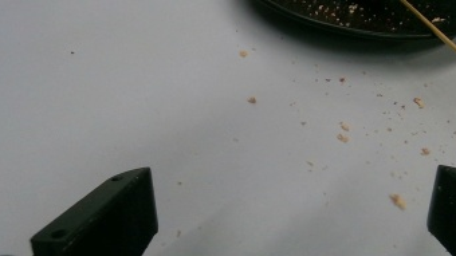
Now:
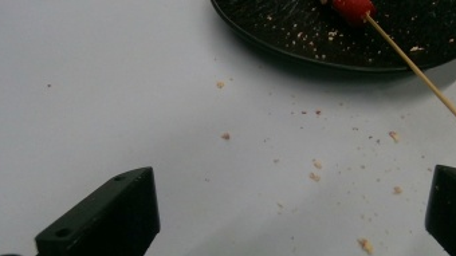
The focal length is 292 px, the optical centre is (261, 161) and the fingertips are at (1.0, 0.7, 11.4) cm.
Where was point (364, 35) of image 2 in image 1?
[384, 9]
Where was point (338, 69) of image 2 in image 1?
[362, 35]
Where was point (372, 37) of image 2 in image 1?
[392, 10]
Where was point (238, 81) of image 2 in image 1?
[260, 50]
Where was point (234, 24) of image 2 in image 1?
out of view
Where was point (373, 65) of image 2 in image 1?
[397, 32]
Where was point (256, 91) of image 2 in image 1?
[279, 60]
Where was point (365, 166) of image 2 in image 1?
[392, 129]
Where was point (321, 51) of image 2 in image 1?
[344, 20]
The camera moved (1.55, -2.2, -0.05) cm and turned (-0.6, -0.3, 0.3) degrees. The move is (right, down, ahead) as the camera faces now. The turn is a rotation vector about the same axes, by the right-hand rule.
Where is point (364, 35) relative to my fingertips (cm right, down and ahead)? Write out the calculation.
Match in image 1: (384, 9)
Lens distortion: small
With the camera's turn undone = (384, 9) rotated by (0.6, 0.3, -0.3) degrees = (386, 4)
Shift in y = 4 - 35 = -31 px
Pixels from centre = 4 - 161 = -157 px
Depth = (focal length * move down - pixels from centre * move ahead) / shift = (292 * (-2.2) - (-157) * (-0.05)) / (-31) = (-642.4 - 7.85) / (-31) = -650.25 / (-31) = 21.0 cm
Right of the camera = (x - centre x) * depth / focal length = (364 - 261) * 21.0 / 292 = 7.4 cm
Down from the camera = (y - centre y) * depth / focal length = (35 - 161) * 21.0 / 292 = -9.1 cm
Offset = (right, down, depth) - fingertips = (7.4, -9.1, 21.0) - (1.0, 0.7, 11.4) = (6.4, -9.8, 9.6) cm
Between the fingers? no
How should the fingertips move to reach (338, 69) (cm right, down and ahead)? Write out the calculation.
Match in image 1: (362, 35)
Lens distortion: small
With the camera's turn undone = (362, 35) rotated by (0.6, 0.3, -0.3) degrees = (364, 31)
Shift in y = 31 - 69 = -38 px
Pixels from centre = 31 - 161 = -130 px
Depth = (focal length * move down - pixels from centre * move ahead) / shift = (292 * (-2.2) - (-130) * (-0.05)) / (-38) = (-642.4 - 6.5) / (-38) = -648.9 / (-38) = 17.1 cm
Right of the camera = (x - centre x) * depth / focal length = (338 - 261) * 17.1 / 292 = 4.5 cm
Down from the camera = (y - centre y) * depth / focal length = (69 - 161) * 17.1 / 292 = -5.4 cm
Offset = (right, down, depth) - fingertips = (4.5, -5.4, 17.1) - (1.0, 0.7, 11.4) = (3.5, -6.1, 5.7) cm
Between the fingers? no
